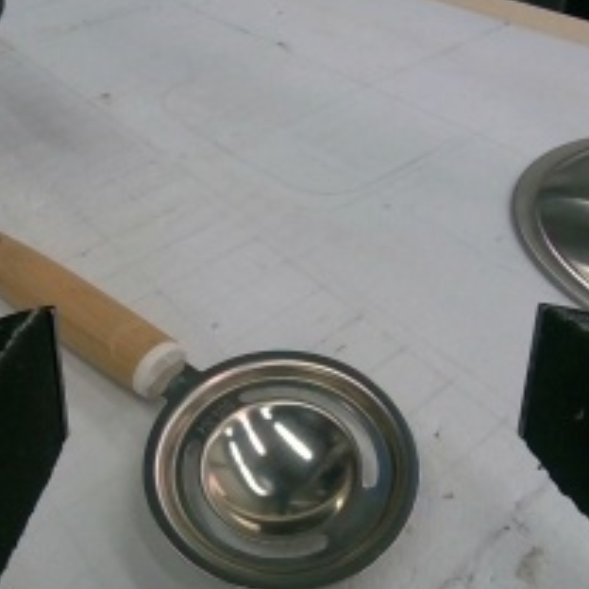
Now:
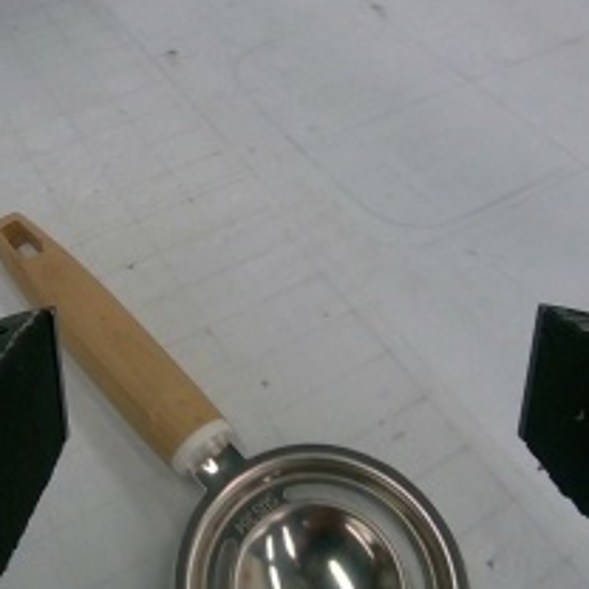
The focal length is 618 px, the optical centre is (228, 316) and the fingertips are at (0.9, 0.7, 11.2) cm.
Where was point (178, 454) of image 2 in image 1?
[137, 372]
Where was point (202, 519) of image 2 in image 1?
[165, 423]
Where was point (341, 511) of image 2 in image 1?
[294, 406]
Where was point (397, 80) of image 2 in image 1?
[305, 92]
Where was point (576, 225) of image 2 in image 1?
[473, 175]
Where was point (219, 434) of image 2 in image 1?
[173, 352]
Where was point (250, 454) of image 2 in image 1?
[204, 367]
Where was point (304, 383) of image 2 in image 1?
[250, 320]
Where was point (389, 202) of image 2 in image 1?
[309, 178]
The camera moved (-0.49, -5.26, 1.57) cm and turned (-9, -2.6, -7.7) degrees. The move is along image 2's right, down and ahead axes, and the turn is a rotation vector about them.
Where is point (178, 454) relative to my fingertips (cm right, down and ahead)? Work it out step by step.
Same point in image 1: (137, 372)
Lens distortion: small
Without the rotation = (137, 372) rotated by (9, 2.6, 7.7) degrees = (165, 264)
Parallax in y = 264 - 454 = -190 px
Pixels from centre = 264 - 316 = -52 px
Depth = (focal length × move down - pixels from centre × move ahead) / parallax = (618 × (-5.26) - (-52) × 1.57) / (-190) = (-3250.68 - (-81.64)) / (-190) = -3169.04 / (-190) = 16.7 cm
Right of the camera = (x - centre x) × depth / focal length = (178 - 228) × 16.7 / 618 = -1.4 cm
Down from the camera = (y - centre y) × depth / focal length = (454 - 316) × 16.7 / 618 = 3.7 cm
Offset = (right, down, depth) - fingertips = (-1.4, 3.7, 16.7) - (0.9, 0.7, 11.2) = (-2.3, 3.0, 5.5) cm
Between the fingers? no
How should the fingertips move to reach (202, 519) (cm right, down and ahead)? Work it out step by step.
Same point in image 1: (165, 423)
Lens distortion: small
Without the rotation = (165, 423) rotated by (9, 2.6, 7.7) degrees = (187, 318)
Parallax in y = 318 - 519 = -201 px
Pixels from centre = 318 - 316 = 2 px
Depth = (focal length × move down - pixels from centre × move ahead) / parallax = (618 × (-5.26) - 2 × 1.57) / (-201) = (-3250.68 - 3.14) / (-201) = -3253.82 / (-201) = 16.2 cm
Right of the camera = (x - centre x) × depth / focal length = (202 - 228) × 16.2 / 618 = -0.7 cm
Down from the camera = (y - centre y) × depth / focal length = (519 - 316) × 16.2 / 618 = 5.3 cm
Offset = (right, down, depth) - fingertips = (-0.7, 5.3, 16.2) - (0.9, 0.7, 11.2) = (-1.6, 4.6, 5.0) cm
Between the fingers? no
